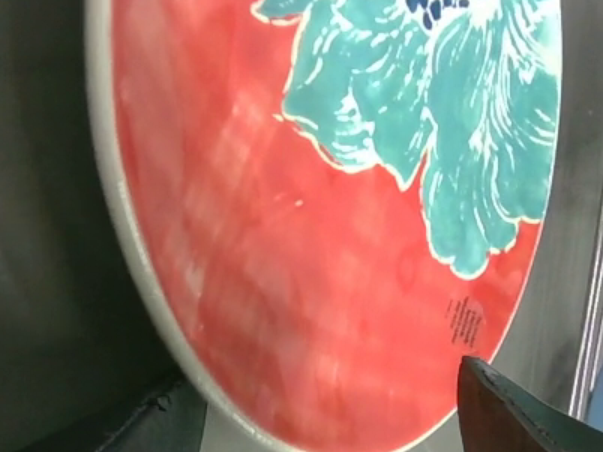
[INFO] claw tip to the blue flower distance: 117 millimetres
